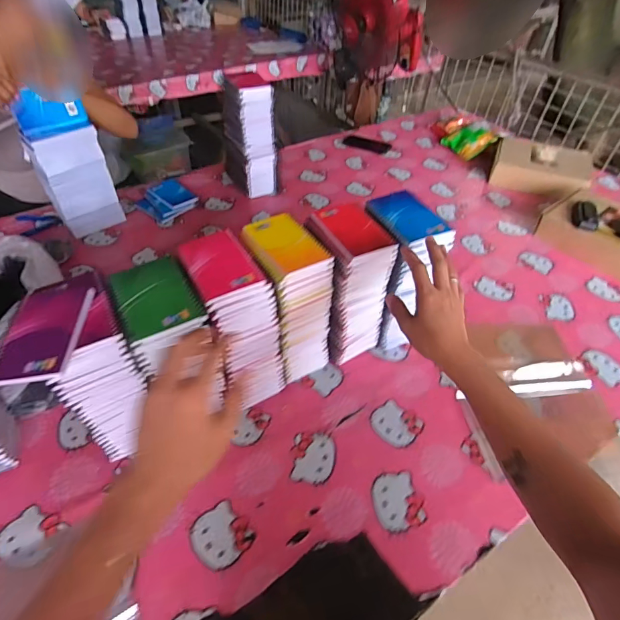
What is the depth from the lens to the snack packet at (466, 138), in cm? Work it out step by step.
Edge pixels: (440, 121), (483, 151)
True span across the view ~ 18.8 cm
Span in the image = sqrt((483 - 440)**2 + (151 - 121)**2) = 52 px
Focal length ~ 400 px
Depth = focal length * true span / span in the image = 400 * 18.8 / 52 = 144.6 cm
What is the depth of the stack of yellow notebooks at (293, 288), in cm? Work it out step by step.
Edge pixels: (273, 215), (321, 369)
True span across the view ~ 27.4 cm
Span in the image = sqrt((321 - 273)**2 + (369 - 215)**2) = 161 px
Depth = focal length * true span / span in the image = 400 * 27.4 / 161 = 68.1 cm
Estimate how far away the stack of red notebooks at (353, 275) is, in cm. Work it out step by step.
Edge pixels: (345, 203), (372, 349)
True span across the view ~ 26.2 cm
Span in the image = sqrt((372 - 345)**2 + (349 - 203)**2) = 148 px
Depth = focal length * true span / span in the image = 400 * 26.2 / 148 = 70.8 cm
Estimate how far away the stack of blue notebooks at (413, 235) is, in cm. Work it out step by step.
Edge pixels: (393, 192), (406, 343)
True span across the view ~ 27.6 cm
Span in the image = sqrt((406 - 393)**2 + (343 - 192)**2) = 152 px
Depth = focal length * true span / span in the image = 400 * 27.6 / 152 = 72.6 cm
